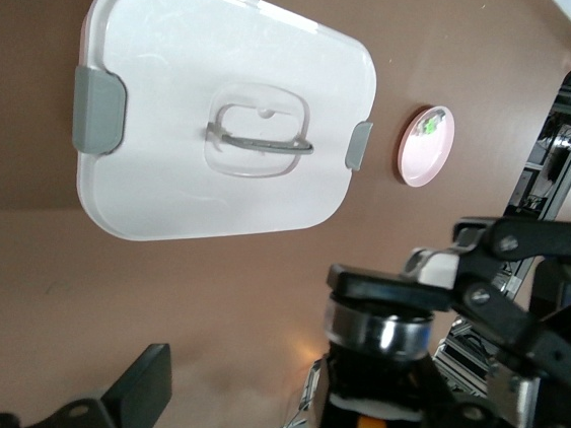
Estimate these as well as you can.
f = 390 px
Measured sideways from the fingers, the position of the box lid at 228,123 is 2.8in left.
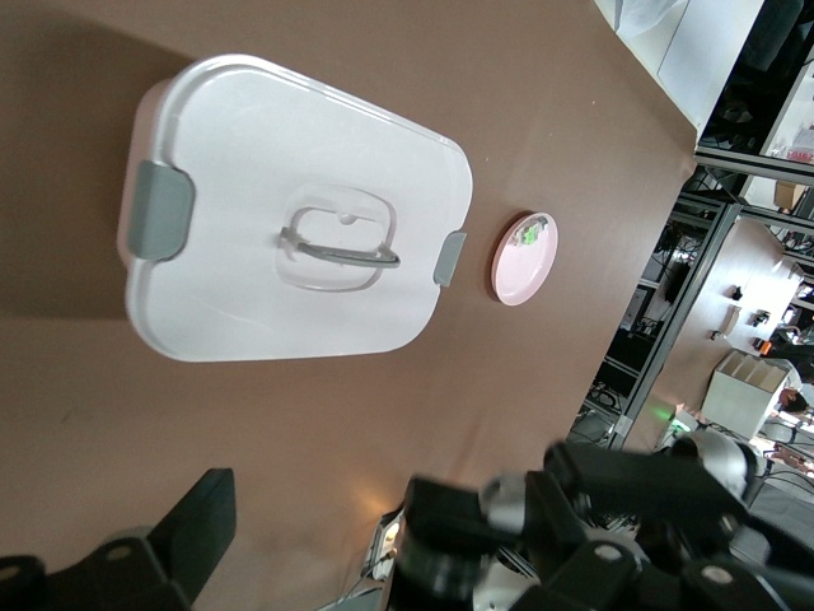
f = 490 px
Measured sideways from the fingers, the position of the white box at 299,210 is 3.3in left.
